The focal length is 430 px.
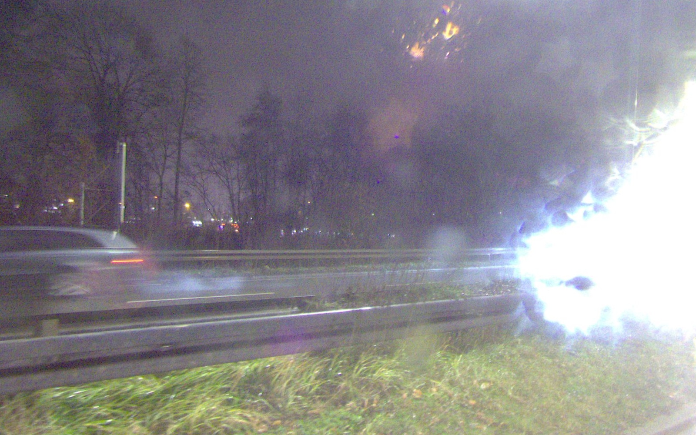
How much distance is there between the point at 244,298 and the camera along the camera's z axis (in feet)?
27.6

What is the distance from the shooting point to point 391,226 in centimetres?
2305

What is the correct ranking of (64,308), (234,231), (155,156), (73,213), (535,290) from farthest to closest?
(155,156), (234,231), (73,213), (64,308), (535,290)

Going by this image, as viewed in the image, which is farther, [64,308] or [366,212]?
[366,212]

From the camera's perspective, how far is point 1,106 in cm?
1700

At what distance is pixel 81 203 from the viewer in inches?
486

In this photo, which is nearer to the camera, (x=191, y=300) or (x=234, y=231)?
(x=191, y=300)

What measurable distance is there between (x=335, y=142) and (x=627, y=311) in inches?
1344

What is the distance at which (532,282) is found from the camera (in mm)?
4872

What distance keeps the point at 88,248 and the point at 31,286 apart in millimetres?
1170

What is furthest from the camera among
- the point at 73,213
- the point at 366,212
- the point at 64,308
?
the point at 366,212

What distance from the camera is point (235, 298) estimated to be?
8483 mm

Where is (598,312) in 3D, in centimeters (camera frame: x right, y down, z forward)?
(339, 124, 569)

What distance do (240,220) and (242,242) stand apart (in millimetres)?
1110

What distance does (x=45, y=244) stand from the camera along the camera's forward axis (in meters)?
8.62

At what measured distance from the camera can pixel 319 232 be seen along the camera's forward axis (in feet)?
72.4

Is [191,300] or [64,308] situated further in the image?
[64,308]

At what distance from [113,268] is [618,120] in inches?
379

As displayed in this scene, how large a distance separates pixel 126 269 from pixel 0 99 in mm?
15722

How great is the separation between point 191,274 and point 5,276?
4.78 m

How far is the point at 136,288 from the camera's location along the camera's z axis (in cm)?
938

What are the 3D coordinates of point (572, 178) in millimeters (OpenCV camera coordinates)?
(20434, -3409, 38505)

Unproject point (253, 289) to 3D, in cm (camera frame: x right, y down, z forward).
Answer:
(-220, 160, 1001)
